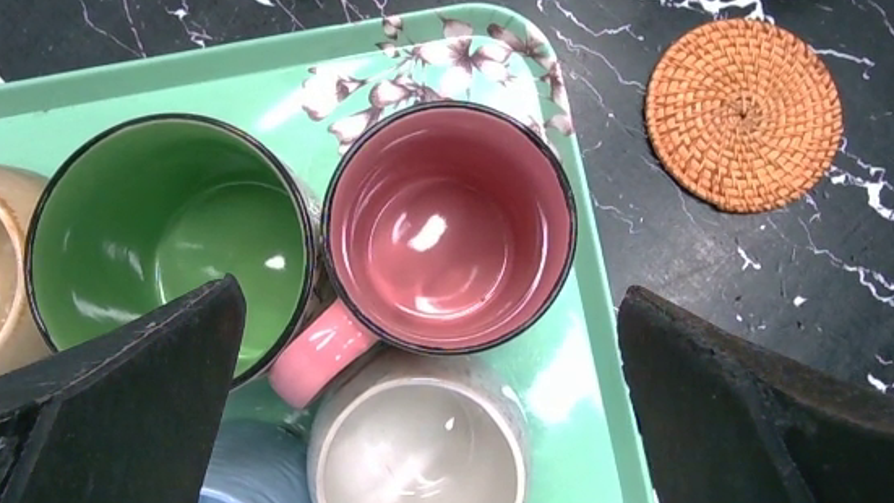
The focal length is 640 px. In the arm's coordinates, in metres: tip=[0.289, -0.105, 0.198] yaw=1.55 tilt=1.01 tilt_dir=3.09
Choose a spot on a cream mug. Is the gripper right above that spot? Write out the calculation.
Cream mug: pixel (419, 450)
Going straight down, the gripper lands at: (417, 305)
Offset right in the picture ≈ 0.001 m
Offset up in the picture ≈ -0.069 m
Picture right, in the arm's axes = (cos(yaw), sin(yaw)) = (cos(1.55), sin(1.55)) = (0.021, 1.000)
Picture up, in the arm's axes = (-sin(yaw), cos(yaw)) = (-1.000, 0.021)
Move = offset right * picture right + offset up * picture up = 0.001 * (0.021, 1.000) + (-0.069) * (-1.000, 0.021) = (0.069, 0.000) m
Goal = tip + move = (0.289, -0.105) + (0.069, 0.000) = (0.358, -0.105) m
Distance to move = sqrt(0.069^2 + 0.000^2) = 0.069 m
Lined up (within 0.02 m)? 0.069 >= 0.02, so no
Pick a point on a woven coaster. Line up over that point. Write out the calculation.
Woven coaster: pixel (743, 117)
Going straight down, the gripper lands at: (417, 305)
Offset right in the picture ≈ 0.175 m
Offset up in the picture ≈ 0.102 m
Picture right, in the arm's axes = (cos(yaw), sin(yaw)) = (cos(1.55), sin(1.55)) = (0.021, 1.000)
Picture up, in the arm's axes = (-sin(yaw), cos(yaw)) = (-1.000, 0.021)
Move = offset right * picture right + offset up * picture up = 0.175 * (0.021, 1.000) + 0.102 * (-1.000, 0.021) = (-0.098, 0.177) m
Goal = tip + move = (0.289, -0.105) + (-0.098, 0.177) = (0.191, 0.072) m
Distance to move = sqrt((-0.098)^2 + 0.177^2) = 0.202 m
Lined up before moving (within 0.02 m)? 0.202 >= 0.02, so no
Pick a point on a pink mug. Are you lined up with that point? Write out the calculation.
Pink mug: pixel (451, 206)
Going straight down, the gripper lands at: (417, 305)
Offset right in the picture ≈ 0.017 m
Offset up in the picture ≈ 0.050 m
Picture right, in the arm's axes = (cos(yaw), sin(yaw)) = (cos(1.55), sin(1.55)) = (0.021, 1.000)
Picture up, in the arm's axes = (-sin(yaw), cos(yaw)) = (-1.000, 0.021)
Move = offset right * picture right + offset up * picture up = 0.017 * (0.021, 1.000) + 0.050 * (-1.000, 0.021) = (-0.050, 0.018) m
Goal = tip + move = (0.289, -0.105) + (-0.050, 0.018) = (0.239, -0.087) m
Distance to move = sqrt((-0.050)^2 + 0.018^2) = 0.053 m
Lined up (within 0.02 m)? 0.053 >= 0.02, so no
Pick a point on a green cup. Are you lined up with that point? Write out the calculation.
Green cup: pixel (174, 200)
Going straight down, the gripper lands at: (417, 305)
Offset right in the picture ≈ -0.116 m
Offset up in the picture ≈ 0.049 m
Picture right, in the arm's axes = (cos(yaw), sin(yaw)) = (cos(1.55), sin(1.55)) = (0.021, 1.000)
Picture up, in the arm's axes = (-sin(yaw), cos(yaw)) = (-1.000, 0.021)
Move = offset right * picture right + offset up * picture up = -0.116 * (0.021, 1.000) + 0.049 * (-1.000, 0.021) = (-0.051, -0.115) m
Goal = tip + move = (0.289, -0.105) + (-0.051, -0.115) = (0.238, -0.220) m
Distance to move = sqrt((-0.051)^2 + (-0.115)^2) = 0.126 m
Lined up (within 0.02 m)? 0.126 >= 0.02, so no
